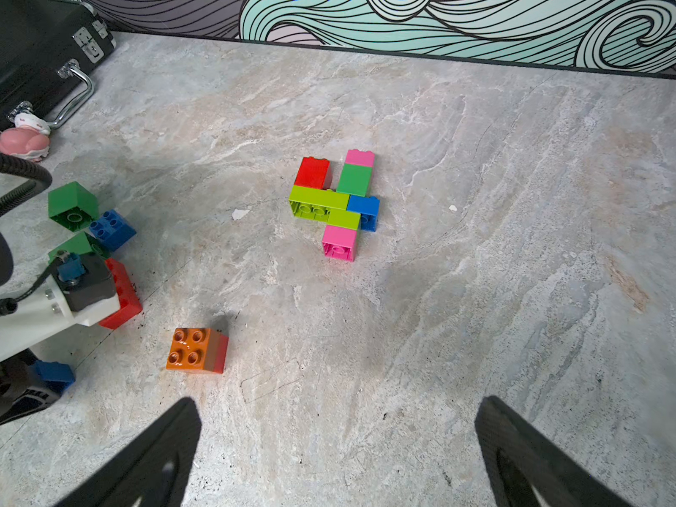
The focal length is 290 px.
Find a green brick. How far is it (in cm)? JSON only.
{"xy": [71, 201], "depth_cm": 33.1}
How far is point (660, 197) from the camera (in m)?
0.324
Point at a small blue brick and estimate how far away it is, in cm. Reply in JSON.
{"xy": [110, 229], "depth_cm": 32.1}
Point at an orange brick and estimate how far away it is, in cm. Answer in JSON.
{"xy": [195, 344], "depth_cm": 23.8}
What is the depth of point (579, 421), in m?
0.236
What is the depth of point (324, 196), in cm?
30.8
